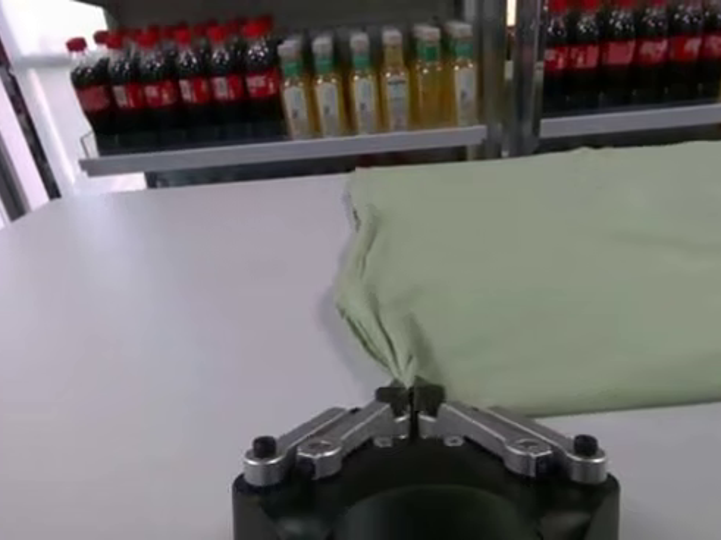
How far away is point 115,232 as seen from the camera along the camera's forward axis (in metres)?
0.465

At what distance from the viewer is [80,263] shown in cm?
41.1

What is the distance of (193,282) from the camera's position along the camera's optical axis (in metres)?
0.369

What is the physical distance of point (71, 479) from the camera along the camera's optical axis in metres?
0.217

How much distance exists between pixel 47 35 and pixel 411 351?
179.0 centimetres

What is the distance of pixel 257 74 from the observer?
3.341 feet

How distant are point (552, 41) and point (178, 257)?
926 mm

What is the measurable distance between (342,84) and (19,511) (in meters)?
0.990

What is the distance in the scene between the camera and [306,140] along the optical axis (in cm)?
106.5

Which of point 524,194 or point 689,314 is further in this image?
point 524,194

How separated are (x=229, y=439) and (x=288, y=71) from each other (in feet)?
3.074

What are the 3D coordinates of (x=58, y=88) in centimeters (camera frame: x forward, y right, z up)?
(161.4, -98.6, 59.1)

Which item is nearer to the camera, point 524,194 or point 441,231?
point 441,231

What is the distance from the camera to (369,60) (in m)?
1.018

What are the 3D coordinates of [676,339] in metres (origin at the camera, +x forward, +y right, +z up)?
(0.264, 0.180, -0.040)

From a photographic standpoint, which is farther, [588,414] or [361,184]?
[361,184]

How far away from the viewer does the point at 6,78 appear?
93.2 cm

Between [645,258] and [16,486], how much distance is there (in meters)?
0.398

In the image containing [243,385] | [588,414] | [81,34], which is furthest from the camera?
[81,34]

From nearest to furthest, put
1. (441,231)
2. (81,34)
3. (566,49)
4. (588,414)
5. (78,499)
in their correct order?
(78,499), (588,414), (441,231), (566,49), (81,34)

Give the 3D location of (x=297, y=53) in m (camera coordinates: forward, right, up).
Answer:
(1.017, -0.131, 0.453)

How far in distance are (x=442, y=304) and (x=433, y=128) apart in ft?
2.727

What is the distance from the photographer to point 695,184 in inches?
17.74
